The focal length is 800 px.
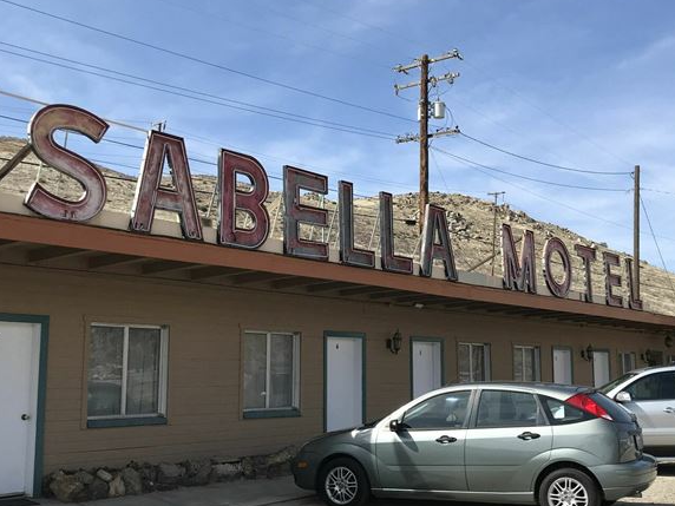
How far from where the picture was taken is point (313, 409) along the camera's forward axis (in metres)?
13.9

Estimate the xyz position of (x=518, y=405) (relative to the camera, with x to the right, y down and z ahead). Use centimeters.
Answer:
(201, 169, 877)

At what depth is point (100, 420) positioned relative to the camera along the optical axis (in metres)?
10.9

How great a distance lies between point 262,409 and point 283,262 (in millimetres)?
2829

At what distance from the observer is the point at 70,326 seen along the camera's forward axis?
35.0ft

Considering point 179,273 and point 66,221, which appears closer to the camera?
point 66,221

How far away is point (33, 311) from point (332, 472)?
14.0 feet

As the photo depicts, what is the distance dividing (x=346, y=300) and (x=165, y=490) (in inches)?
206

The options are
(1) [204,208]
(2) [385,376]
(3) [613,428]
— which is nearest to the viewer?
(3) [613,428]

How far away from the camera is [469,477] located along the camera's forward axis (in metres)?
8.71

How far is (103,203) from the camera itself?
32.6ft

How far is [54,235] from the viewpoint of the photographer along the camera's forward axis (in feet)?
29.7

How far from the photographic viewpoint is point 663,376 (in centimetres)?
1285

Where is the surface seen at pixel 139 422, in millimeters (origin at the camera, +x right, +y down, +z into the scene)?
(-2741, 2366, 11245)

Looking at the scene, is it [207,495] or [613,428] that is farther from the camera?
[207,495]

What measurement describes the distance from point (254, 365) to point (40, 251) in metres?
4.33

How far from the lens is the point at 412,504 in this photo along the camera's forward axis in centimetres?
995

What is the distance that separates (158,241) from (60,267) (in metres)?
1.51

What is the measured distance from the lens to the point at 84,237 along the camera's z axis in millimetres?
9291

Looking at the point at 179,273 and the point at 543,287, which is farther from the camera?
the point at 543,287

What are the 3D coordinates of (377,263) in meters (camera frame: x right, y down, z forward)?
(0.68, 0.18, 13.69)

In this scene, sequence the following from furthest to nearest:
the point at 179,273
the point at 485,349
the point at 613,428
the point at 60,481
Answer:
the point at 485,349 > the point at 179,273 > the point at 60,481 > the point at 613,428

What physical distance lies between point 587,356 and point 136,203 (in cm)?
1640
